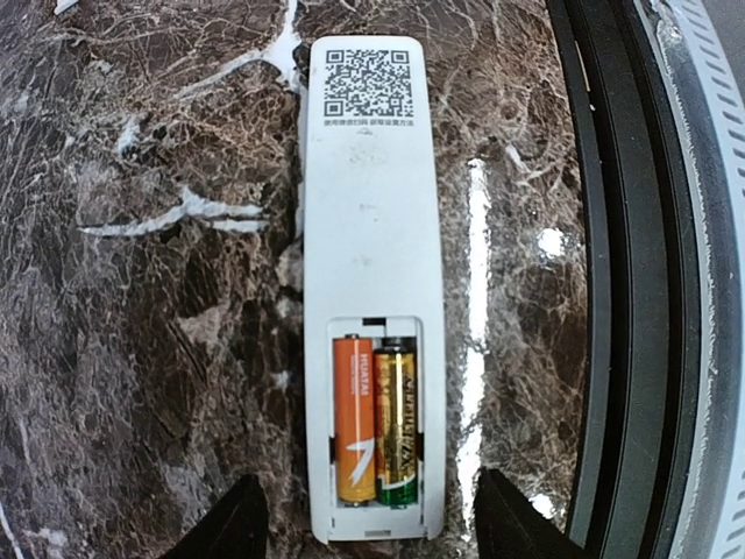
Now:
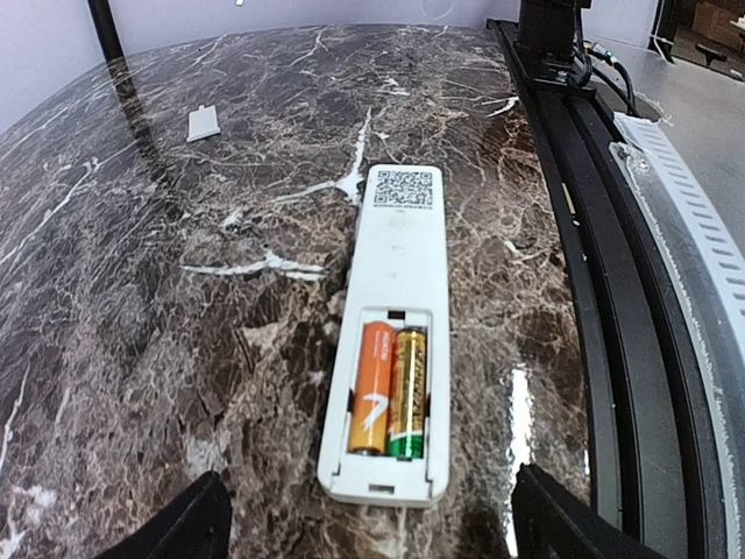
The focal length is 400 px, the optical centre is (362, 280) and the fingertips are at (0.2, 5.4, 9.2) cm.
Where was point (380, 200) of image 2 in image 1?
[333, 112]
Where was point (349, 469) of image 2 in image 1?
[343, 522]
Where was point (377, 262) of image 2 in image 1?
[341, 238]
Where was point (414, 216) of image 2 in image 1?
[388, 140]
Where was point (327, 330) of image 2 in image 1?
[282, 311]
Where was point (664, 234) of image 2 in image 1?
[693, 146]
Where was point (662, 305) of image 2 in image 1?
[680, 248]
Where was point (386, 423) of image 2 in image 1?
[375, 468]
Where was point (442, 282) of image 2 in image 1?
[434, 267]
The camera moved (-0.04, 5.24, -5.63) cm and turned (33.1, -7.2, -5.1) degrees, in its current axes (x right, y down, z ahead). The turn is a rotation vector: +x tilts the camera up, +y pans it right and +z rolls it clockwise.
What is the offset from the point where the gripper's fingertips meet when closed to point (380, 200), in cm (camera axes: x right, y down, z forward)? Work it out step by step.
Same point in image 1: (333, 112)
Lens distortion: small
With the camera's turn undone = (333, 112) rotated by (-33.1, 7.2, 5.1) degrees = (389, 353)
Disparity in y = 353 - 200 = 153 px
Pixels from centre = 353 - 280 = 73 px
Depth = (focal length * move down - pixels from centre * move ahead) / disparity = (400 * 5.24 - 73 * (-5.63)) / 153 = (2096 - (-410.99)) / 153 = 2506.99 / 153 = 16.4 cm
Right of the camera = (x - centre x) * depth / focal length = (380 - 362) * 16.4 / 400 = 0.7 cm
Down from the camera = (y - centre y) * depth / focal length = (200 - 280) * 16.4 / 400 = -3.3 cm
Offset = (right, down, depth) - fingertips = (0.7, -3.3, 16.4) - (0.2, 5.4, 9.2) = (0.5, -8.7, 7.2) cm
Would closing now pinch that exact spot? no
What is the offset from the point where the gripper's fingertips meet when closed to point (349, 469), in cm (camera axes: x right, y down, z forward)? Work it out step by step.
Same point in image 1: (343, 522)
Lens distortion: significant, but it mostly cancels in the depth
With the camera's turn undone = (343, 522) rotated by (-33.1, 7.2, 5.1) degrees = (342, 1103)
Disparity in y = 1103 - 469 = 634 px
Pixels from centre = 1103 - 280 = 823 px
Depth = (focal length * move down - pixels from centre * move ahead) / disparity = (400 * 5.24 - 823 * (-5.63)) / 634 = (2096 - (-4633.49)) / 634 = 6729.49 / 634 = 10.6 cm
Right of the camera: about -0.4 cm
Down from the camera: about 5.4 cm
Offset = (right, down, depth) - fingertips = (-0.4, 5.4, 10.6) - (0.2, 5.4, 9.2) = (-0.6, 0.0, 1.4) cm
Would closing now pinch that exact spot? maybe
